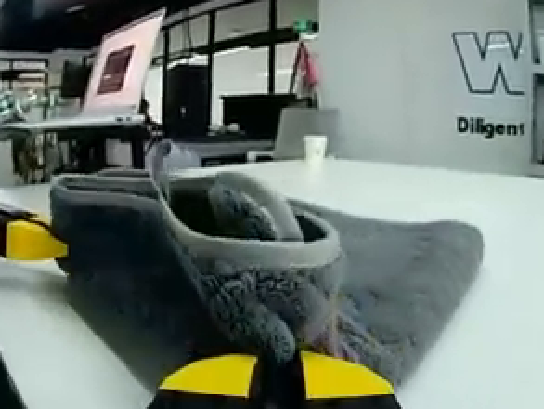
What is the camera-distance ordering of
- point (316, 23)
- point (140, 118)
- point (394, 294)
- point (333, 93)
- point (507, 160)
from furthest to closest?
point (316, 23)
point (333, 93)
point (507, 160)
point (140, 118)
point (394, 294)

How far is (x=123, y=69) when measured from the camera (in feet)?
2.79

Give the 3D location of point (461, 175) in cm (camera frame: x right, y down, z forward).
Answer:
(52.5, -7.2, 99.6)

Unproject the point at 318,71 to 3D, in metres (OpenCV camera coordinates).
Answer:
(0.379, -1.066, 3.022)

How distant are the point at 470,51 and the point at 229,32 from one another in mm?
3010

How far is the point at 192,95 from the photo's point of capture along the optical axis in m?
2.99

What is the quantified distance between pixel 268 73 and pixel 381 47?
1.70 metres

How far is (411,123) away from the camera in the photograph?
9.106 feet

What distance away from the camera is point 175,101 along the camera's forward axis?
297.8 centimetres

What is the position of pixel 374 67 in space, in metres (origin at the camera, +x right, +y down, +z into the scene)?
(0.777, -1.019, 2.761)

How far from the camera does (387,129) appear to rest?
109.83 inches

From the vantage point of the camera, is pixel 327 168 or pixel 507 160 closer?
pixel 327 168

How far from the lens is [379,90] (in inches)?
109.03

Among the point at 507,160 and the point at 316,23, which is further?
the point at 316,23

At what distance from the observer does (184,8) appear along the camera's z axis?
477.3cm

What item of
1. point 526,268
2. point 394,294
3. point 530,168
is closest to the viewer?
point 394,294

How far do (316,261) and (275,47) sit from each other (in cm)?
429.8

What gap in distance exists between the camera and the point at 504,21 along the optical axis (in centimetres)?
226.0

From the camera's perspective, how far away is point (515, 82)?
2311mm

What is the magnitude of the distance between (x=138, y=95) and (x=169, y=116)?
7.776 ft

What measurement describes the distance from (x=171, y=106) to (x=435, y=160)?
2110 mm

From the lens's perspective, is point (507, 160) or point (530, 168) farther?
point (507, 160)

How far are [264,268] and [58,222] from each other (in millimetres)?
196
